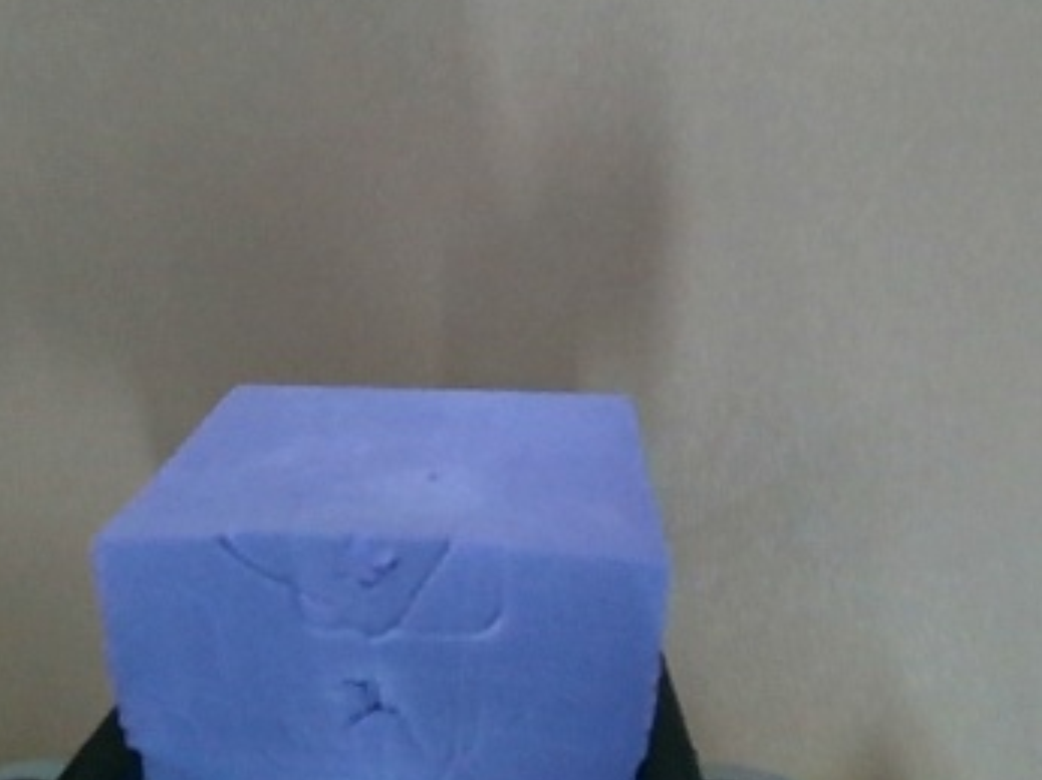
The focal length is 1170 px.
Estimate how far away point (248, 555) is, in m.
0.12
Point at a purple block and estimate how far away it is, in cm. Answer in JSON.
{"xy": [386, 600], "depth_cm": 11.9}
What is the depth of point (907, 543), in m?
0.21
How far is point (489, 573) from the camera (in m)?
0.12
